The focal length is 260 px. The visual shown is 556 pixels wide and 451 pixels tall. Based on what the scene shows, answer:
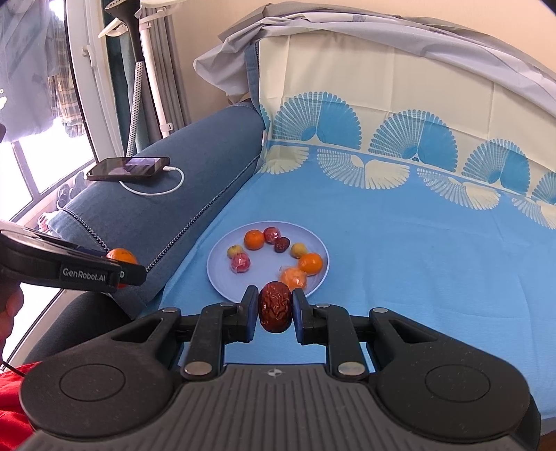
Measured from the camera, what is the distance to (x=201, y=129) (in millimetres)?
596

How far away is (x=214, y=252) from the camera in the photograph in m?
0.45

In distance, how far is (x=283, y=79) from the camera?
0.68 meters

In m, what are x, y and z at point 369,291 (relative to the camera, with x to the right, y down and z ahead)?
(0.148, 0.094, 0.389)

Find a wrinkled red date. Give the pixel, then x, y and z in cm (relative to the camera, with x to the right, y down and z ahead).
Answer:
(275, 307), at (-0.1, 3.5, 12.1)

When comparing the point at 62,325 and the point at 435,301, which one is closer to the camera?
the point at 62,325

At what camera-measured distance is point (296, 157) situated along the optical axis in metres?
0.76

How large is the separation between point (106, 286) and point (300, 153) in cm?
70.3

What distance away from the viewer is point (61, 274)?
10.5cm

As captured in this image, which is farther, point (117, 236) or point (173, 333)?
point (117, 236)

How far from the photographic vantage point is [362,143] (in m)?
0.70

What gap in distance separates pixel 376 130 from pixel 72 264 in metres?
0.76

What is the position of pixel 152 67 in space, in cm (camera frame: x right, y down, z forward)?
(-43.1, -57.7, 69.6)

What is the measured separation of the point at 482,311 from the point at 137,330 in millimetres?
472

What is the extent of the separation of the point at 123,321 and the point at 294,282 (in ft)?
0.88

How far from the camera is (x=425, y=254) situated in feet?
1.44

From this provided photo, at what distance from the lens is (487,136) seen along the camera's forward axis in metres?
0.54

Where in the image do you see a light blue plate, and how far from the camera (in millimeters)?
(218, 278), 419 millimeters

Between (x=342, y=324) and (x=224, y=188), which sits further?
(x=224, y=188)
